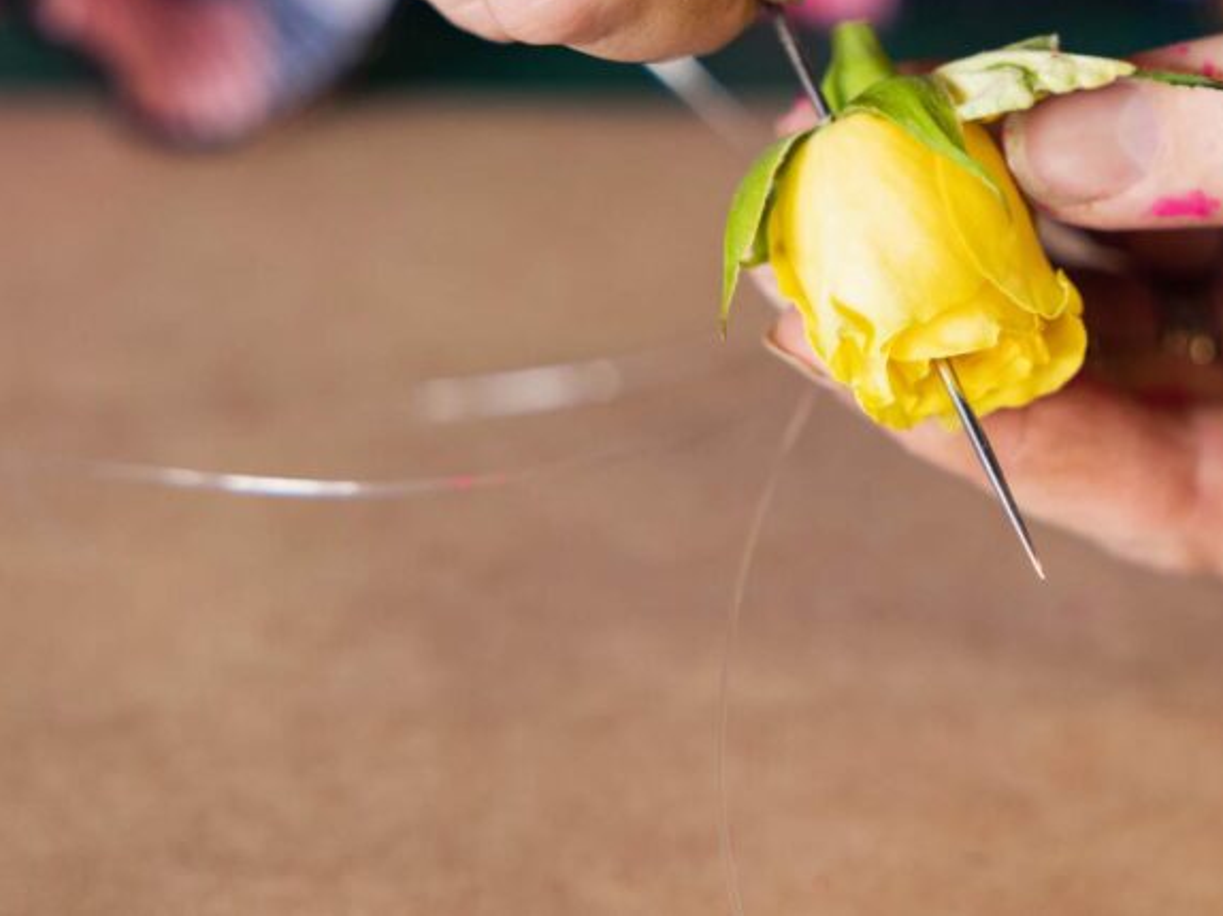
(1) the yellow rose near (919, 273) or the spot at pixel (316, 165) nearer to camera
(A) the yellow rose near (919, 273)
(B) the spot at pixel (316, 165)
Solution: (A)
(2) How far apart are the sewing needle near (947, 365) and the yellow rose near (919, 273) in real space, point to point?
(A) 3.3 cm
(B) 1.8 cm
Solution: (B)
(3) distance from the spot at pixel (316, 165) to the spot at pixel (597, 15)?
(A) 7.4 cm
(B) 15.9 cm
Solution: (B)
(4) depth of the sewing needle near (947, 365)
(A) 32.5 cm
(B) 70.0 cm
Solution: (A)
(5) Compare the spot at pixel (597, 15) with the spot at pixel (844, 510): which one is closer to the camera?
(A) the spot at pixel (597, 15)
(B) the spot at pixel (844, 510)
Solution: (A)
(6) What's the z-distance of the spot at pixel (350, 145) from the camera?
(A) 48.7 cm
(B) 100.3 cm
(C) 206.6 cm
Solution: (A)
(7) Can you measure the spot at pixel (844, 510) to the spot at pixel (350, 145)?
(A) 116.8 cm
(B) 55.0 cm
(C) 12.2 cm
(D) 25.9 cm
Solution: (C)
